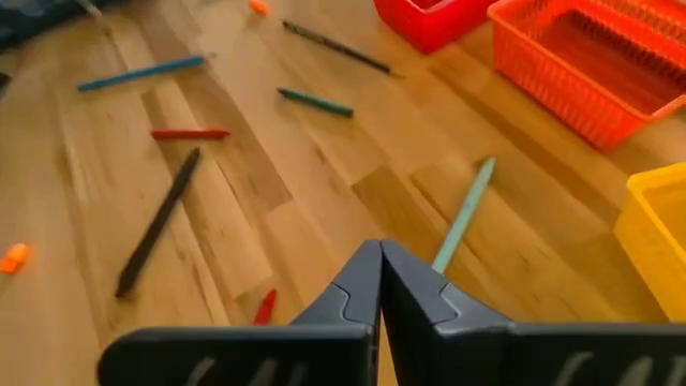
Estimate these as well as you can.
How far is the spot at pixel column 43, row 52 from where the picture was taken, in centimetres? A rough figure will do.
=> I'd estimate 46 cm.
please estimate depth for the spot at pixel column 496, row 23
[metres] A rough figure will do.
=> 0.29 m from the camera.
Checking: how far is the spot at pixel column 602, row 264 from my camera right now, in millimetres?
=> The spot at pixel column 602, row 264 sits about 241 mm away.
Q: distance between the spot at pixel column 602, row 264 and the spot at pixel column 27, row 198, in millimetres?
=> I get 506 mm.
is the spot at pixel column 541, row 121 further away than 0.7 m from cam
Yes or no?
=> no
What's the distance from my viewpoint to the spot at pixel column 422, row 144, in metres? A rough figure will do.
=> The camera is 0.31 m from the spot at pixel column 422, row 144.
